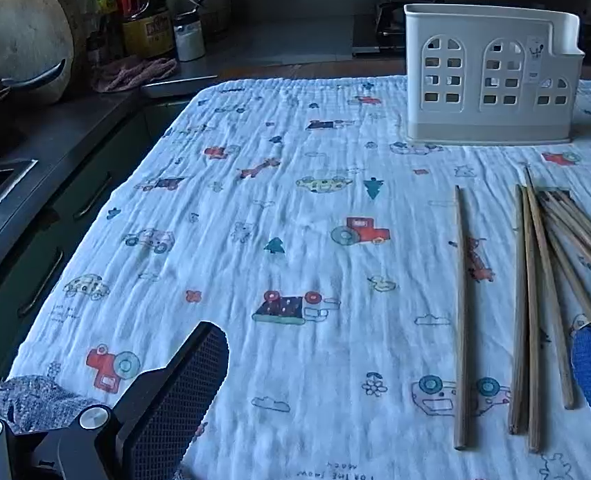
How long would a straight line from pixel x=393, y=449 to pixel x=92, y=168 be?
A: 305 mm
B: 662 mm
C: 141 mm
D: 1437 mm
B
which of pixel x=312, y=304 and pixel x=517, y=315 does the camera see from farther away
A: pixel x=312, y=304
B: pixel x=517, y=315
A
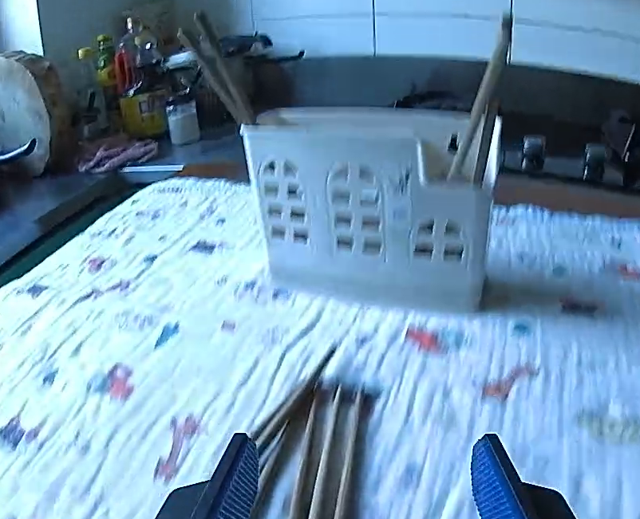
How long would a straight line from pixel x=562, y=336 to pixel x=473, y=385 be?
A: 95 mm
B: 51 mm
A
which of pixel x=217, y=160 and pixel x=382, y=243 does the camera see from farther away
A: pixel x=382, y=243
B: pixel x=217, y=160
B
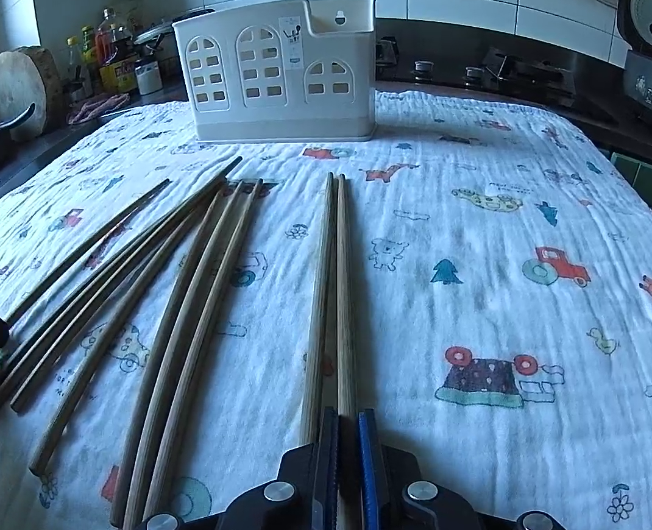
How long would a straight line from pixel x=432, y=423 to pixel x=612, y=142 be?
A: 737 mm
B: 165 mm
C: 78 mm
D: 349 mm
A
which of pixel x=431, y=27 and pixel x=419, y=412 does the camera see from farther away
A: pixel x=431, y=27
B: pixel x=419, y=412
A
